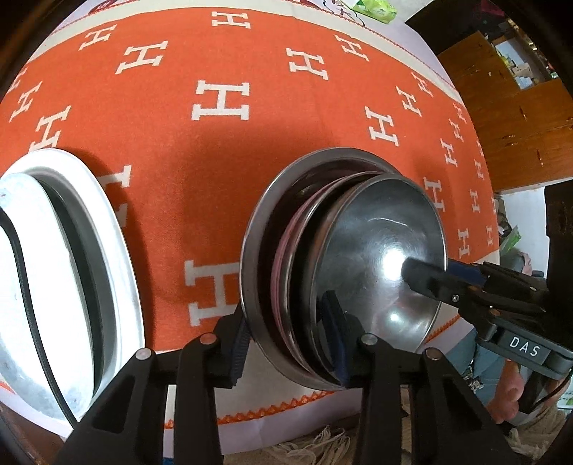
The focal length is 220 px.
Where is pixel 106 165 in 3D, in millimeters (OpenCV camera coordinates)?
(-129, -56, 113)

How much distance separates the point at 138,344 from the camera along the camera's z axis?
102 mm

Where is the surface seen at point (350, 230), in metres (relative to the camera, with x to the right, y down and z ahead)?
(0.038, -0.007, 0.124)

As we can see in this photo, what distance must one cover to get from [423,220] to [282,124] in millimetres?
131

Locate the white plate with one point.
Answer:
[89,229]

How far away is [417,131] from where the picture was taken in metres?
0.237

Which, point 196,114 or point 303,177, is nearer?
point 303,177

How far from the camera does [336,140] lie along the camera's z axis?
0.182 meters

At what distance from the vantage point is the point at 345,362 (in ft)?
0.224

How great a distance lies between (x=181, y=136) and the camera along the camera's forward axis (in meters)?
0.135

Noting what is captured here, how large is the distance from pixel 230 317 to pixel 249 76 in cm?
19.6

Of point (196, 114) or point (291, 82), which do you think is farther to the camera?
point (291, 82)

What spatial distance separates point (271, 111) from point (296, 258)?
0.138 meters

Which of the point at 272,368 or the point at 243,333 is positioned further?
the point at 272,368

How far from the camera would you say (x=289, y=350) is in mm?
93

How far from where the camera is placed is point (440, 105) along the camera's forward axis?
0.290 meters

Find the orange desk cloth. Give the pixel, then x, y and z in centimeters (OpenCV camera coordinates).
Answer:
(222, 150), at (-4.6, -6.7, 14.6)

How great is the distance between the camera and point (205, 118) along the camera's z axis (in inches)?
5.57

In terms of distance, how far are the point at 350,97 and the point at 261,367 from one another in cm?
27.2
